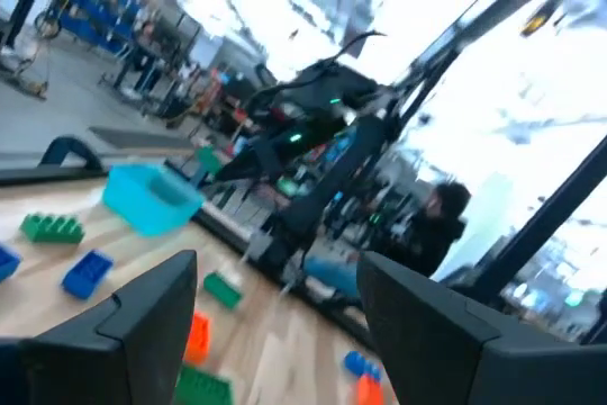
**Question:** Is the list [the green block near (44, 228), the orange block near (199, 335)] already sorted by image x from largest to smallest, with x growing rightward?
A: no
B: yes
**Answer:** A: no

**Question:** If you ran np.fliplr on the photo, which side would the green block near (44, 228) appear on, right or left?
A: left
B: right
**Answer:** B: right

